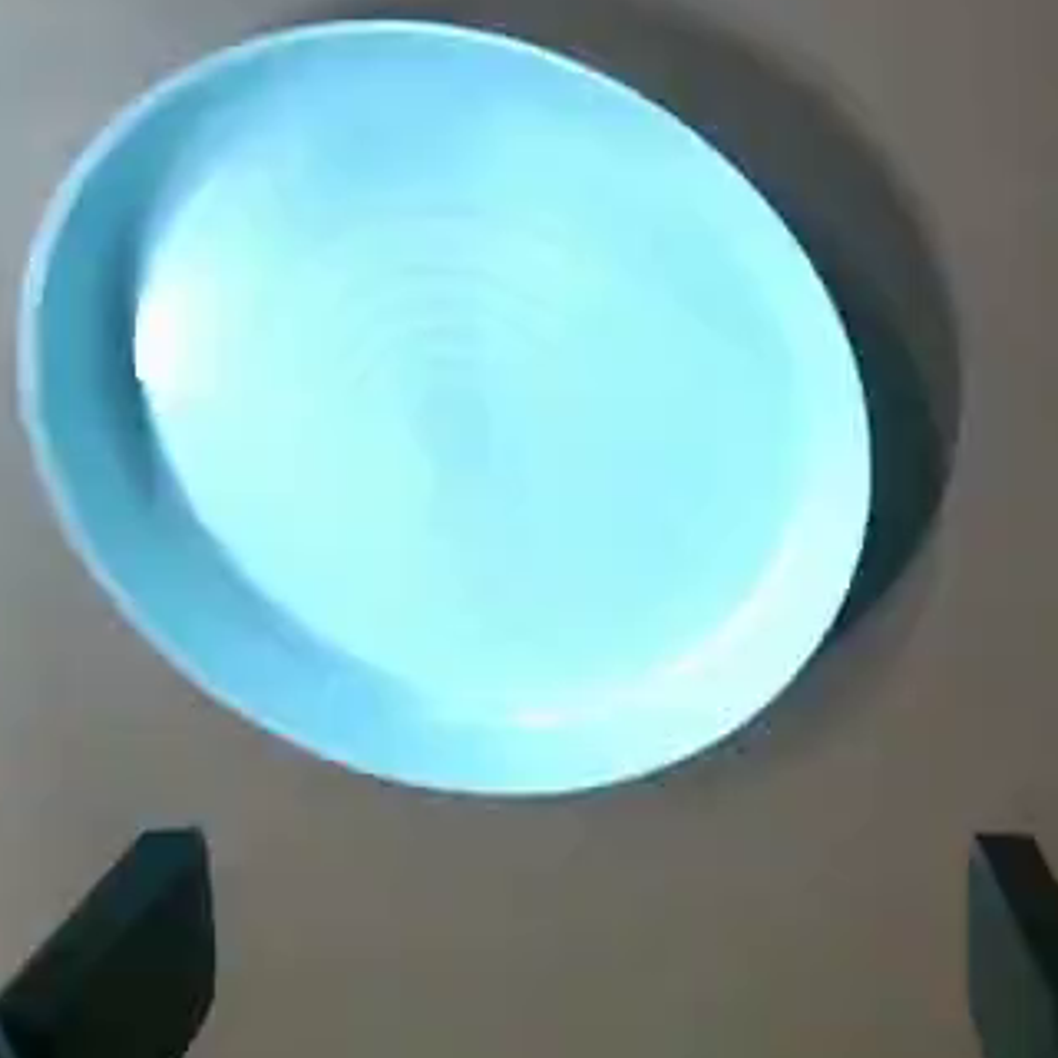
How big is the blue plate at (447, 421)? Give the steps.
Physical size ~ 19.3 cm
Edge pixels: (49, 209), (839, 604)
Apparent size = sqrt((839 - 49)**2 + (604 - 209)**2) = 883 px
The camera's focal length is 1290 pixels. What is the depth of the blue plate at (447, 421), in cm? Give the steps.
Distance = focal length * physical size / apparent size = 1290 * 19.3 / 883 = 28.2 cm
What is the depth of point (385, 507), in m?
0.311
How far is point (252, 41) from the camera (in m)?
0.266
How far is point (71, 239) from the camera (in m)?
0.276
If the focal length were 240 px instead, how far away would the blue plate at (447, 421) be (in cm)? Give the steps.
Distance = focal length * physical size / apparent size = 240 * 19.3 / 883 = 5.2 cm
